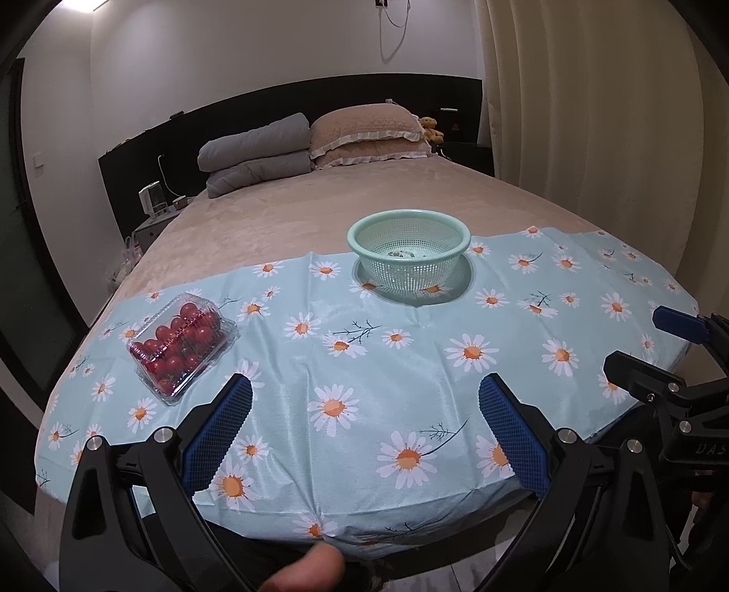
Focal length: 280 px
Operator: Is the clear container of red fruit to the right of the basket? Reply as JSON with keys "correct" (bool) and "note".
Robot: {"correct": false, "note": "The clear container of red fruit is to the left of the basket."}
Operator: Check whether the distance from the camera to the surface at (564, 408) exceeds 20 centimeters.
Robot: yes
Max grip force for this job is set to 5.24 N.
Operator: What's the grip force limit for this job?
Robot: The grip force limit is 5.24 N.
Operator: how far away is the surface at (155, 270) from the daisy-print cloth at (365, 365)
Robot: about 71.2 centimeters
Operator: Less than 50 centimeters between the lens and the surface at (473, 171)?
Robot: no
Operator: From where the camera sits, does the surface at (215, 485) lie nearer than the daisy-print cloth at (365, 365)?
Robot: yes
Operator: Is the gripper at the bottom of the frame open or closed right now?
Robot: The gripper is open, with a wide gap between its two blue pads.
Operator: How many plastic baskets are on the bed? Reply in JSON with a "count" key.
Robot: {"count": 1}
